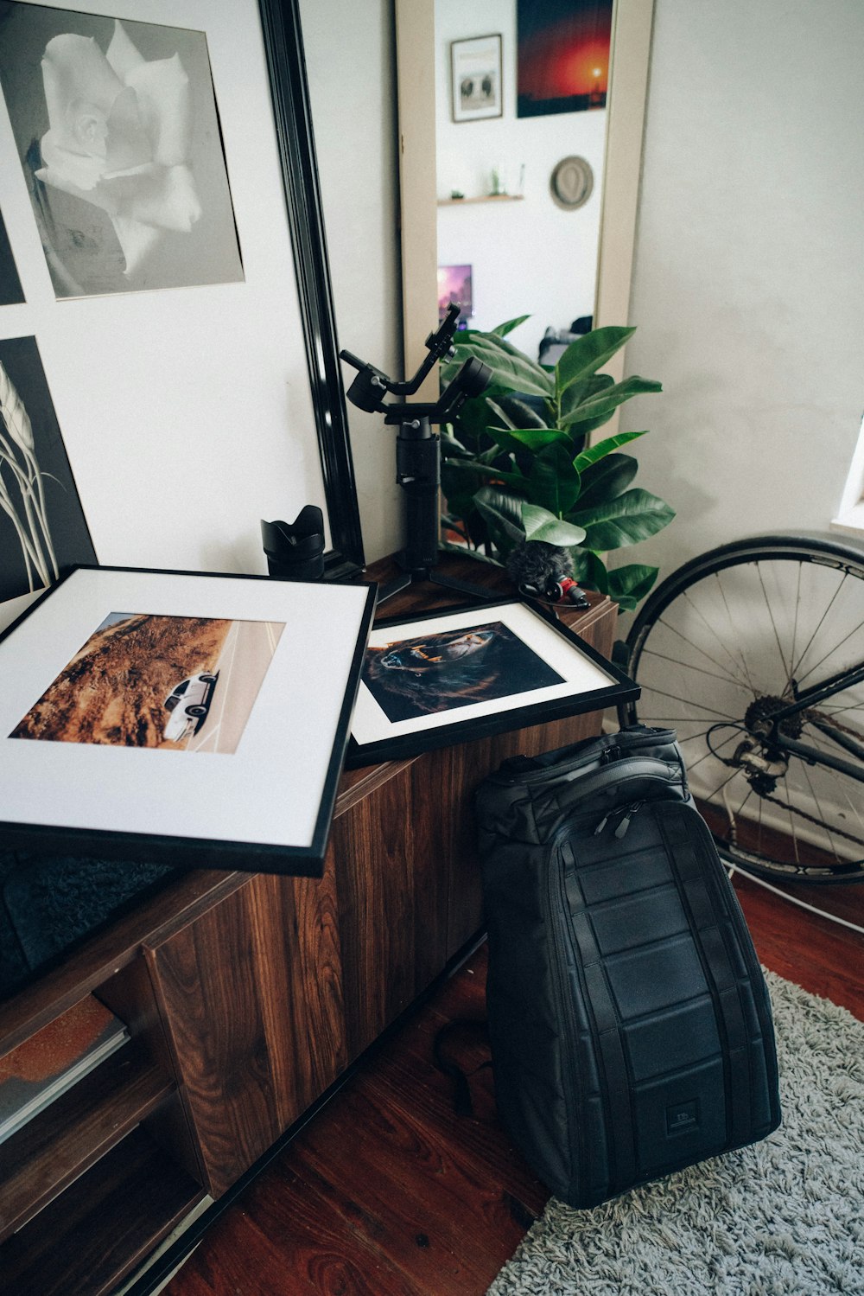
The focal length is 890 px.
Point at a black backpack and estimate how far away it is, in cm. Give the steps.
Pixel: (617, 971)
Endpoints: (581, 745), (651, 1177)
Span in pixels = √((651 - 581)² + (1177 - 745)²) = 438 px
Actual span ≈ 49.2 cm
Distance from the camera = focal length · actual span / span in pixels = 890 · 49.2 / 438 = 100.0 cm
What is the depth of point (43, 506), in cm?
92.4
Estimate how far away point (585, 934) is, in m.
0.988
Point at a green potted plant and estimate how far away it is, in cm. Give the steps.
Pixel: (548, 460)
Endpoints: (491, 333), (623, 608)
Span in pixels = √((623 - 491)² + (608 - 333)²) = 305 px
Actual span ≈ 43.4 cm
Distance from the camera = focal length · actual span / span in pixels = 890 · 43.4 / 305 = 126.6 cm
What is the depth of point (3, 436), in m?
0.875
